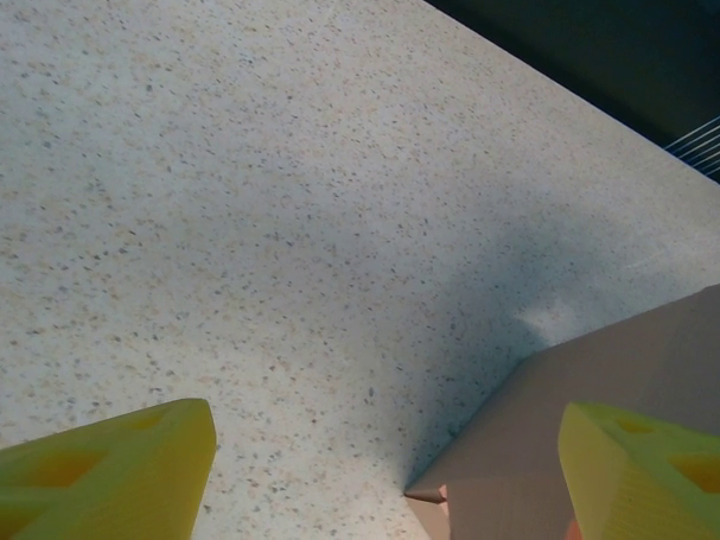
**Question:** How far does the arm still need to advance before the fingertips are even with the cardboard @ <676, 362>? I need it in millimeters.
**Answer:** Roughly 90 mm.

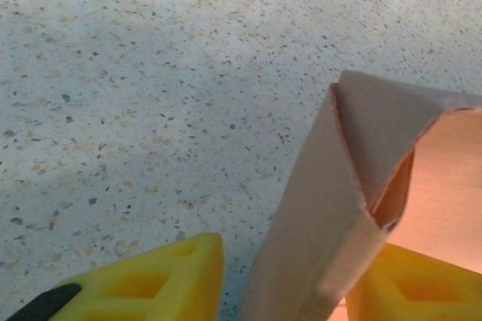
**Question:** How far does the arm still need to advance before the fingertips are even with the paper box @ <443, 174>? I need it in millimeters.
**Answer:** Roughly 23 mm.

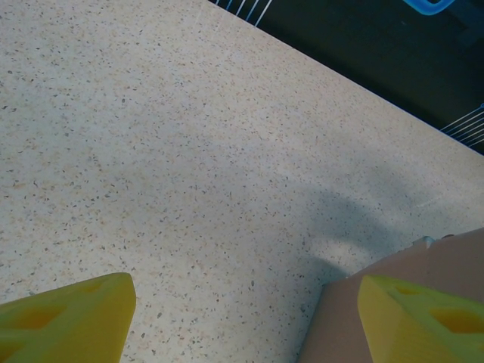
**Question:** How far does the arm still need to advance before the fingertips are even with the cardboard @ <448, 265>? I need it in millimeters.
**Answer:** Roughly 78 mm.

